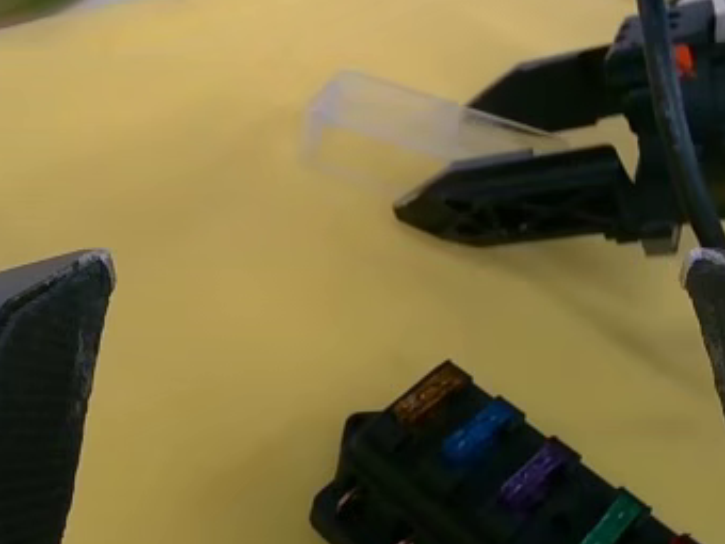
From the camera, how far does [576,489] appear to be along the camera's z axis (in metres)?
0.175

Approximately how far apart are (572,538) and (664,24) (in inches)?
4.41

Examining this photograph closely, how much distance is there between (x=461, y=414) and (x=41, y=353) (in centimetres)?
12.3

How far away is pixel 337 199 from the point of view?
284mm

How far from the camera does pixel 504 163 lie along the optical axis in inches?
10.07

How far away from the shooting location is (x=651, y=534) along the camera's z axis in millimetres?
169

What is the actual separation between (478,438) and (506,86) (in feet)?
0.514

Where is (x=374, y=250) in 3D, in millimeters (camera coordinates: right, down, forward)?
(3, -7, 268)

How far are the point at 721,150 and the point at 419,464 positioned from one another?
0.121 meters

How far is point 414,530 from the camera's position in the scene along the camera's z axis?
0.177 meters

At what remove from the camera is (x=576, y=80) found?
0.911 ft

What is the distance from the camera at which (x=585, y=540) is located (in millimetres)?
164

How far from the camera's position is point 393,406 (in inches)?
7.34

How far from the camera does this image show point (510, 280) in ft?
0.859

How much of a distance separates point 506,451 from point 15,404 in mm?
126

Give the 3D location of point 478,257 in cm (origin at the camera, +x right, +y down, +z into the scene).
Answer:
(3.7, -0.5, 27.0)

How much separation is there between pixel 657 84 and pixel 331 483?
0.115 meters

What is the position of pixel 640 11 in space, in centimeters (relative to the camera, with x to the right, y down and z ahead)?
(6.4, -6.0, 19.1)
